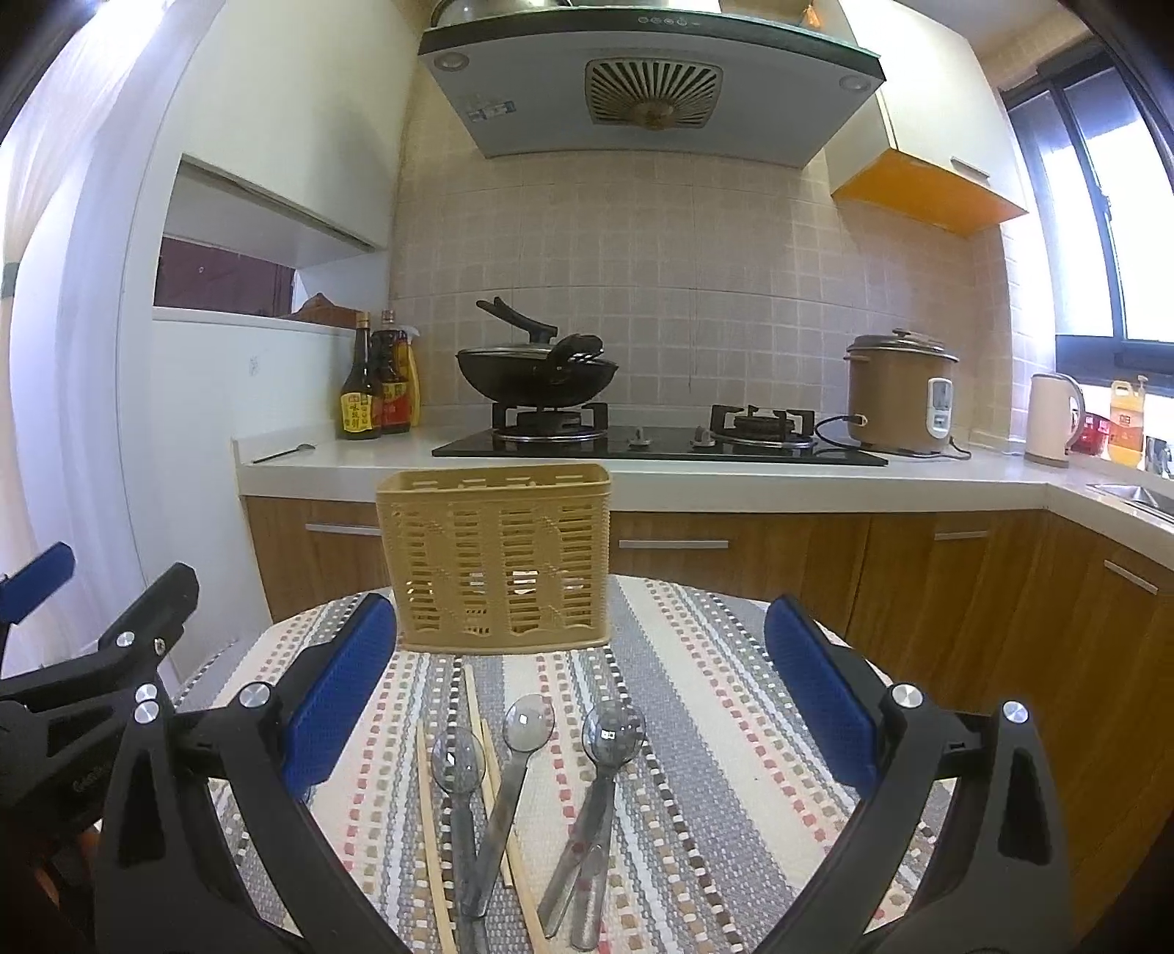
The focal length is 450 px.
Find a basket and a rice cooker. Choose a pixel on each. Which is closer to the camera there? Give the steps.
Basket: pixel (495, 555), depth ≈ 33.4 cm
Rice cooker: pixel (899, 376), depth ≈ 74.6 cm
Depths: 33.4 < 74.6
Closer: basket
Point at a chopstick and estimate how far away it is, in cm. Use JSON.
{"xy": [422, 746], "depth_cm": 24.4}
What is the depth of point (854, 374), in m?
0.86
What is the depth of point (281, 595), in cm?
64.6
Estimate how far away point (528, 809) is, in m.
0.20
